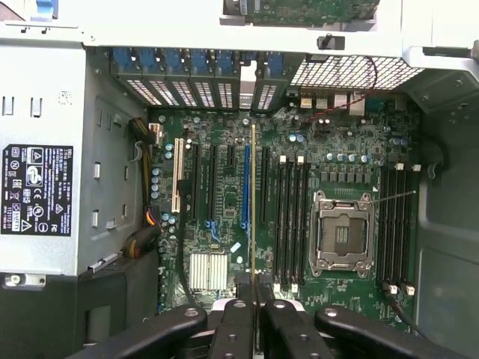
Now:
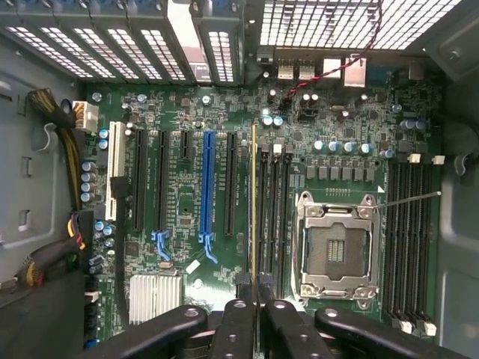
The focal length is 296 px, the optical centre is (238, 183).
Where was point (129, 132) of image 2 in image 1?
[188, 146]
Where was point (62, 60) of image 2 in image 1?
[147, 95]
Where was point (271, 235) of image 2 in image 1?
[294, 223]
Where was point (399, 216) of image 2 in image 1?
[388, 208]
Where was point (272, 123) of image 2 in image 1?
[296, 140]
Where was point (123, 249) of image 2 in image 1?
[183, 234]
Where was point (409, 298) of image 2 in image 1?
[396, 269]
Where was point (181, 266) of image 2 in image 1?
[226, 247]
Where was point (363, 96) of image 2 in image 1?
[362, 121]
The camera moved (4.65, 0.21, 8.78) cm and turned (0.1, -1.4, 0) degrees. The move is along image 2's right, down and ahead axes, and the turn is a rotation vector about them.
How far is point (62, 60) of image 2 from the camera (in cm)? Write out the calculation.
In image 1: (147, 95)
Lens distortion: small
Without the rotation = (147, 95) rotated by (-0.1, 1.4, 0) degrees = (155, 96)
Disparity in x = 155 - 62 = 93 px
Pixels from centre = 155 - 238 = -83 px
Depth = (focal length * move right - pixels from centre * move ahead) / disparity = (296 * 4.65 - (-83) * 8.78) / 93 = (1376.4 - (-728.74)) / 93 = 2105.14 / 93 = 22.6 cm
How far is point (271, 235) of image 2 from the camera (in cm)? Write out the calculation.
In image 1: (294, 223)
Lens distortion: small
Without the rotation = (294, 223) rotated by (-0.1, 1.4, 0) degrees = (302, 224)
Disparity in x = 302 - 271 = 31 px
Pixels from centre = 302 - 238 = 64 px
Depth = (focal length * move right - pixels from centre * move ahead) / disparity = (296 * 4.65 - 64 * 8.78) / 31 = (1376.4 - 561.92) / 31 = 814.48 / 31 = 26.3 cm
